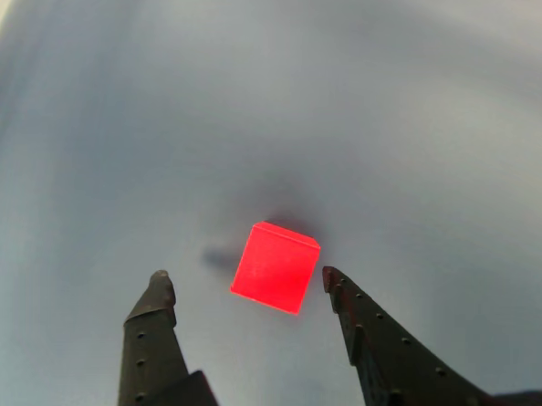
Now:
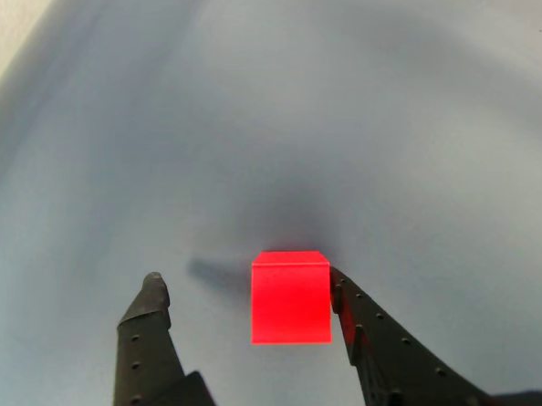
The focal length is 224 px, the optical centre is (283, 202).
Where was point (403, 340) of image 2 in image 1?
on the gripper
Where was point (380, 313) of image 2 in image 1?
on the gripper
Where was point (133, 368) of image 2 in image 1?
on the gripper
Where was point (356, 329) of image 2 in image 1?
on the gripper
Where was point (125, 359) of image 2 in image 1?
on the gripper
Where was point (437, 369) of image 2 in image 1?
on the gripper
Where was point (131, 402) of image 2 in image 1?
on the gripper
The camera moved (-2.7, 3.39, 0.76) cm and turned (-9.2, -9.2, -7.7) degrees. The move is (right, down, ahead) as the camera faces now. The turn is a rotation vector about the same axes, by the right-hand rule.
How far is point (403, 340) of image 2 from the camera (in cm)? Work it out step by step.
Same point in image 1: it moves with the camera, so can't triangulate
Depth by eye ≈ 7.3 cm
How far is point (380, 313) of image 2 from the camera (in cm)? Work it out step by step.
Same point in image 1: it moves with the camera, so can't triangulate
Depth by eye ≈ 8.5 cm
